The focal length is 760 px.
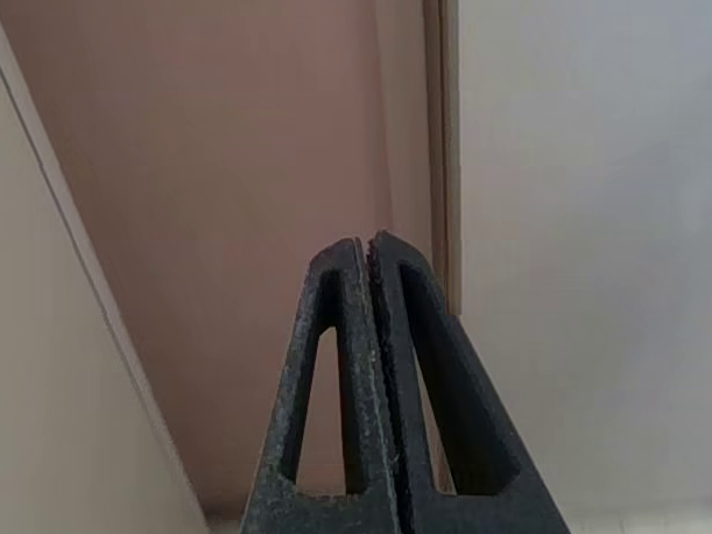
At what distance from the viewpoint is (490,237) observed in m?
0.580

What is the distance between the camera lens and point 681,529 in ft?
2.759

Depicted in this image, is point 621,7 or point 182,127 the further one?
point 182,127

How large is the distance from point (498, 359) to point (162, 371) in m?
0.352

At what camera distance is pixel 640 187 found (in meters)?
0.551

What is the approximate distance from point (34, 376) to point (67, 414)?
54 millimetres

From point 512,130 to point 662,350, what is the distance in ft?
0.872

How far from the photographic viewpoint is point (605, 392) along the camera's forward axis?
27.60 inches

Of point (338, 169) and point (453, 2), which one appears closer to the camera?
point (453, 2)

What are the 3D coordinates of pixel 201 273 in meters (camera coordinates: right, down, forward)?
(-0.147, 0.006, 0.704)

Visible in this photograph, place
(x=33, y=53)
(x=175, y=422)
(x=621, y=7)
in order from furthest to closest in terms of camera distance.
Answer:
(x=175, y=422), (x=33, y=53), (x=621, y=7)

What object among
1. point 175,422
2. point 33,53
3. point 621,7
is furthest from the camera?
point 175,422

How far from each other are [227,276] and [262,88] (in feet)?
0.633

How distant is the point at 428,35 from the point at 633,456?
1.538ft

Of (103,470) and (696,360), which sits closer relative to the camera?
(103,470)

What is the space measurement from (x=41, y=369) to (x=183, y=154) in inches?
9.02

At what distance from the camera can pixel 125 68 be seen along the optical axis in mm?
581

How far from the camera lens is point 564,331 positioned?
2.115 ft

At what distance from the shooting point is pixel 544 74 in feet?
1.643

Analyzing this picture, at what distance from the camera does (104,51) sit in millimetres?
573

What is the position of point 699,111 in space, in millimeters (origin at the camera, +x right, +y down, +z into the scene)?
(222, -101, 516)

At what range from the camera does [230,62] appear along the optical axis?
57.8 centimetres

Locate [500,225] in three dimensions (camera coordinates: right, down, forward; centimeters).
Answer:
(10.5, -3.1, 57.3)
